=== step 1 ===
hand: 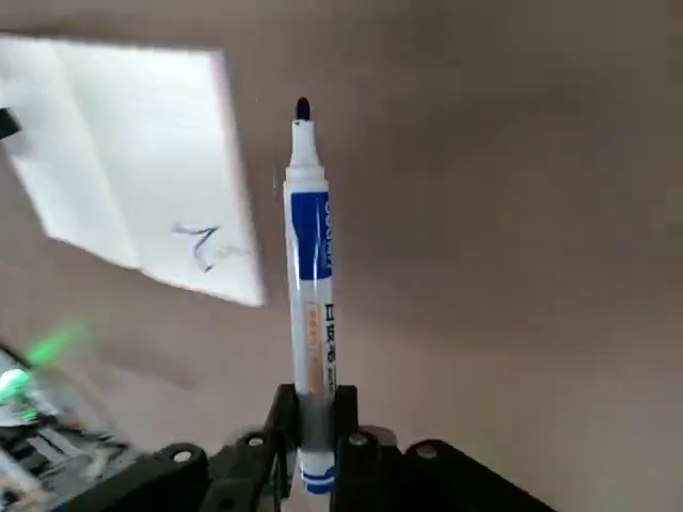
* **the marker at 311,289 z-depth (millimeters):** 127
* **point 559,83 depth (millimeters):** 184
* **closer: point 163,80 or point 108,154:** point 163,80
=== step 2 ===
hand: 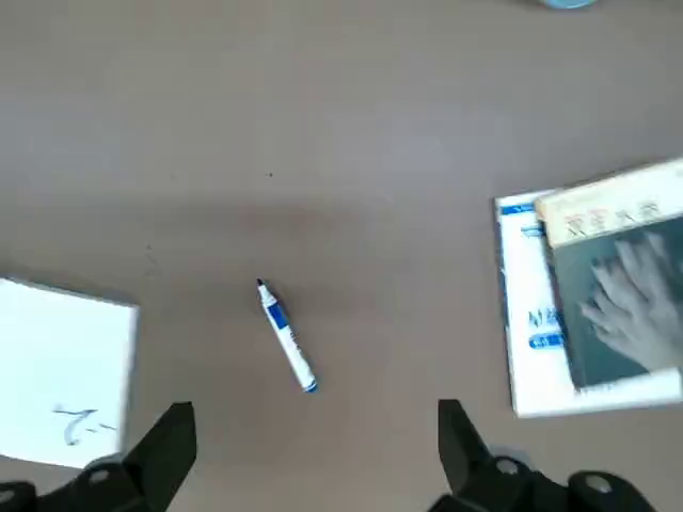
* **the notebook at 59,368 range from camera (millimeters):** 461
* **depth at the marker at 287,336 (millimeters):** 440
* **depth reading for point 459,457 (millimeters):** 108
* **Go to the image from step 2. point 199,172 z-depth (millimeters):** 429
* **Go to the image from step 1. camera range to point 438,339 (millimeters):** 306
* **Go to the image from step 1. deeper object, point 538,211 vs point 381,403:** point 381,403
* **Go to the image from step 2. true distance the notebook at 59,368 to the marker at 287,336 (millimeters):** 265
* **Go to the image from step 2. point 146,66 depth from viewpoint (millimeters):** 414
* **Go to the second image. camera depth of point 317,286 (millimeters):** 445
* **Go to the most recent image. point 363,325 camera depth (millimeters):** 450
